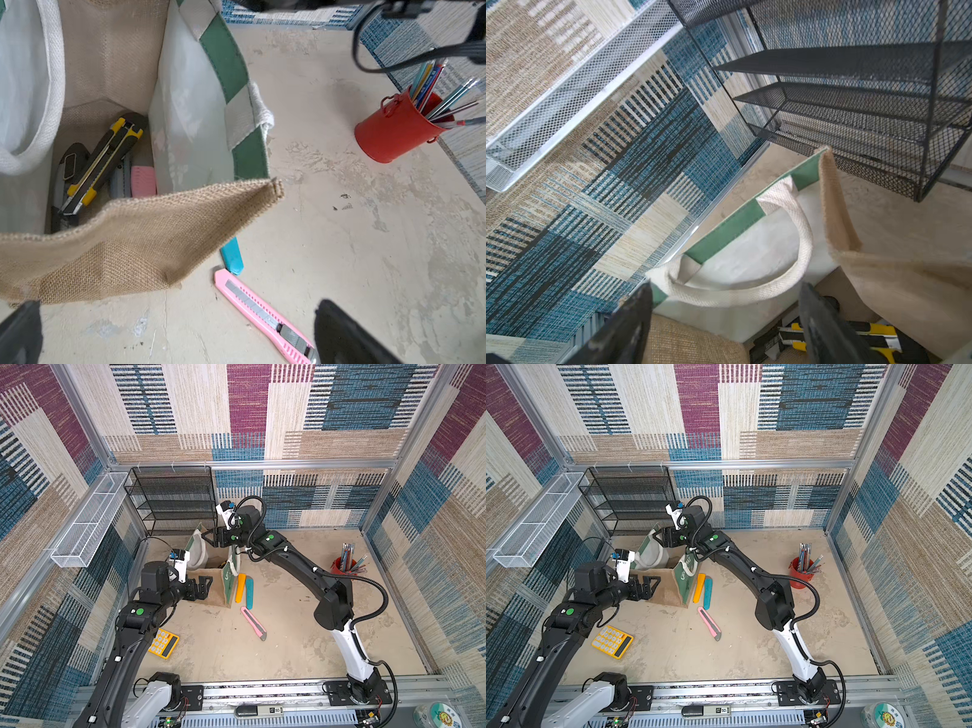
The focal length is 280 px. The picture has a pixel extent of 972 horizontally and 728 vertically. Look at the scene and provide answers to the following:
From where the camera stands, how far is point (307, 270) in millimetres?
446

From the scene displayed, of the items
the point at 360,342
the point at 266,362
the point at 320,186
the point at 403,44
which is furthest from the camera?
the point at 403,44

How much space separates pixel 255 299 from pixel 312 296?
0.092 meters

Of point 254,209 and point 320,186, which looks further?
point 320,186

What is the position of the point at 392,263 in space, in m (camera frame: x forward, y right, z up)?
(0.529, 0.229, -0.117)

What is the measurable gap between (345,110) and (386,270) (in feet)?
1.004

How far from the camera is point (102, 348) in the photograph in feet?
0.929

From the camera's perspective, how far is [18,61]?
17.2 cm

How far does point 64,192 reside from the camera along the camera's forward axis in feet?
1.010

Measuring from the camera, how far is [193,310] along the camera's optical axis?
0.344m

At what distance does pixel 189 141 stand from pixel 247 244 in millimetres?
202

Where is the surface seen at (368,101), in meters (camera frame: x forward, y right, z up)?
(0.704, 0.274, 0.176)

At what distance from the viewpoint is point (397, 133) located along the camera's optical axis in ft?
1.890

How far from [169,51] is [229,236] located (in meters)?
0.180

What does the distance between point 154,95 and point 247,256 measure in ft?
0.797

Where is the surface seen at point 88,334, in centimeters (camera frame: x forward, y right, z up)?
(28.0, -16.3, -15.1)

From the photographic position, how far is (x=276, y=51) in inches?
24.91

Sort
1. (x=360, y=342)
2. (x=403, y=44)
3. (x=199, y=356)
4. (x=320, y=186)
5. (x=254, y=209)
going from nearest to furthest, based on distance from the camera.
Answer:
(x=360, y=342), (x=254, y=209), (x=199, y=356), (x=320, y=186), (x=403, y=44)

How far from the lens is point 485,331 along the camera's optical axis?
1.825ft

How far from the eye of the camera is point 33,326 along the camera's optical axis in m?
0.085

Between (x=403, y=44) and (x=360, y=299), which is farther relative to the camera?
(x=403, y=44)

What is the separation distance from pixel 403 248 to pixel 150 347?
0.442 m
